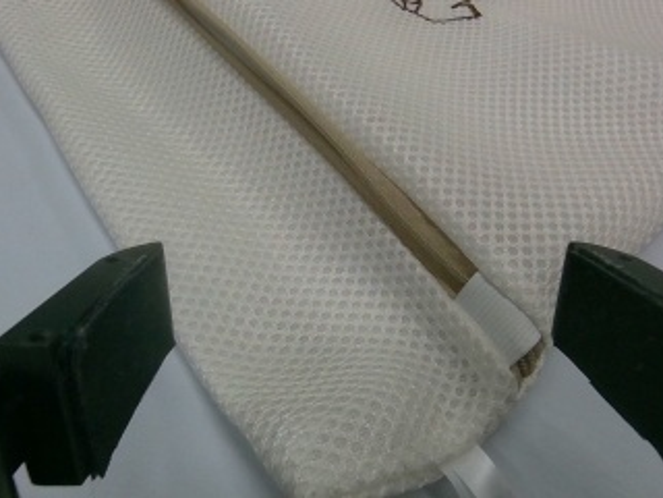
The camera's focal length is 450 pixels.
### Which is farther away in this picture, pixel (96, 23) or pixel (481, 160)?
pixel (96, 23)

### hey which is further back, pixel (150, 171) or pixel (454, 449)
pixel (150, 171)

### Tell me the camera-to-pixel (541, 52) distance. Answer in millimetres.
184 millimeters

